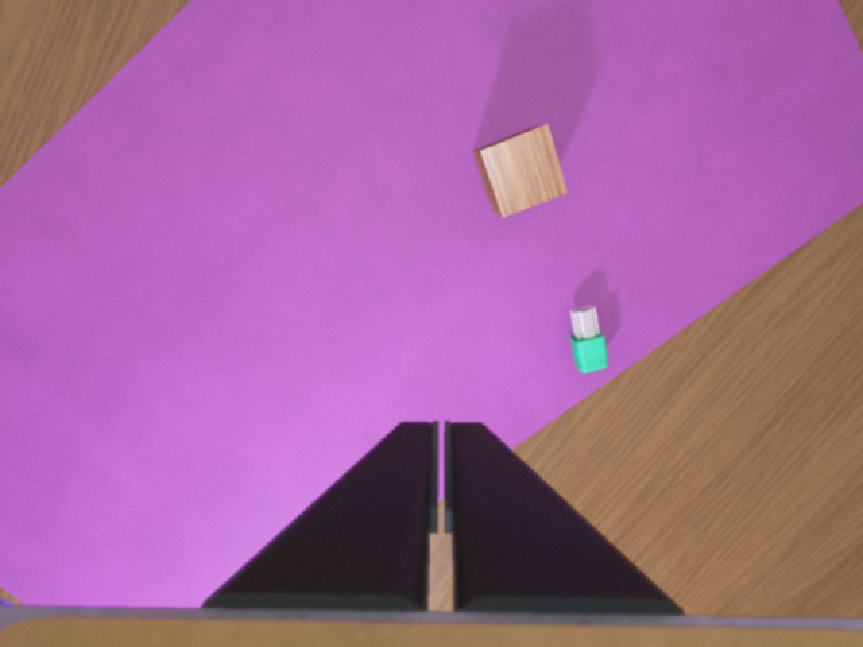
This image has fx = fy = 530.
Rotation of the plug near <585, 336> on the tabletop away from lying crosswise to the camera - 76 degrees
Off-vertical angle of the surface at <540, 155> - 90 degrees
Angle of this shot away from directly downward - 18 degrees
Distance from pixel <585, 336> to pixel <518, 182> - 9.0 centimetres
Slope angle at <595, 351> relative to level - 0 degrees
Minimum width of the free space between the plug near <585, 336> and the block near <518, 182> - 6.2 centimetres
